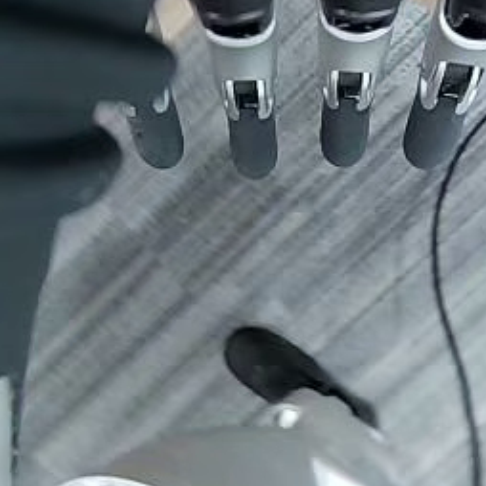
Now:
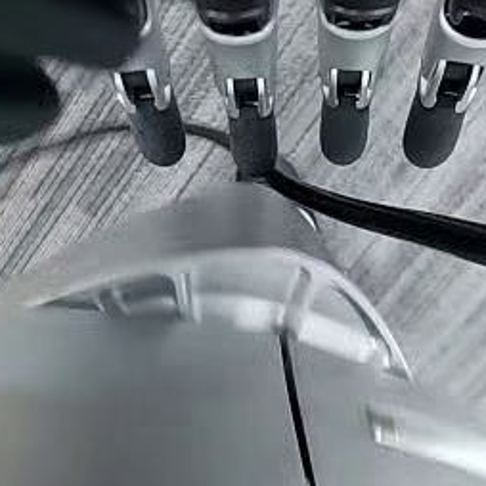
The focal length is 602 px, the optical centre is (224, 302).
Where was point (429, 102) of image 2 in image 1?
on the gripper
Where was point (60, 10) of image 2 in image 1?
on the gripper
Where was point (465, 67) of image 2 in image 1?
on the gripper
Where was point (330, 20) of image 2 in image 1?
on the gripper
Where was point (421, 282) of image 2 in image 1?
out of view
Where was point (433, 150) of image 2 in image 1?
on the gripper
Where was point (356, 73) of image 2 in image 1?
on the gripper
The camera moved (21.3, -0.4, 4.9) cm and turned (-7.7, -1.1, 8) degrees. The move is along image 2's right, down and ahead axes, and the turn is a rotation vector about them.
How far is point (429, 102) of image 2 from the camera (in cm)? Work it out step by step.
Match in image 1: it moves with the camera, so can't triangulate
Depth ~ 16.5 cm
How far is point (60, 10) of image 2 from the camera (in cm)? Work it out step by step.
Match in image 1: it moves with the camera, so can't triangulate
Depth ~ 5.8 cm
